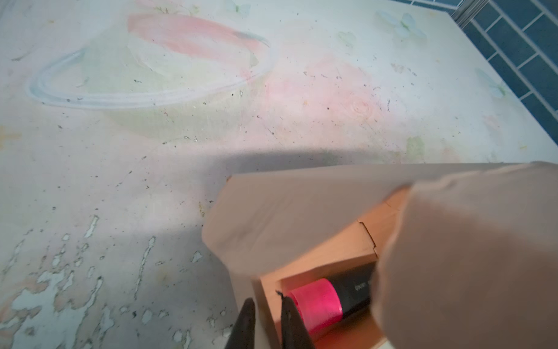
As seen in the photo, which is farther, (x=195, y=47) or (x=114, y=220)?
(x=195, y=47)

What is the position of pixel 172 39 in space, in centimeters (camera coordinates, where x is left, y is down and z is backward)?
(13.3, -15.7, -25.5)

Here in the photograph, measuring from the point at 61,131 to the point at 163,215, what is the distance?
116 millimetres

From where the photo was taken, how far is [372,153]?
0.898ft

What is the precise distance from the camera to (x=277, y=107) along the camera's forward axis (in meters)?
0.258

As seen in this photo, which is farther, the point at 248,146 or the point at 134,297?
the point at 248,146

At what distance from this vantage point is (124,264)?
0.146 metres

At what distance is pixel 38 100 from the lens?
0.178 m

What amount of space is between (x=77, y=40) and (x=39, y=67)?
48 millimetres

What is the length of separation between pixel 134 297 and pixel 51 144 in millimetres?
142

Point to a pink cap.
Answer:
(318, 302)

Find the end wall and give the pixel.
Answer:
[269, 293]

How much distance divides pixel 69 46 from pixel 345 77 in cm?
34.1

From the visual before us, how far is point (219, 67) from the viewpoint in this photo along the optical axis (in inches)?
10.18

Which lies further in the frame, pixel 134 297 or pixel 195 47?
pixel 195 47

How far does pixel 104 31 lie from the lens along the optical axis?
0.230m

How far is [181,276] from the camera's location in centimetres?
15.3

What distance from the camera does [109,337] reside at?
12.6 cm

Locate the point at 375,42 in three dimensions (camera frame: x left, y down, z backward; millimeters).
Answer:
(-178, -228, -402)
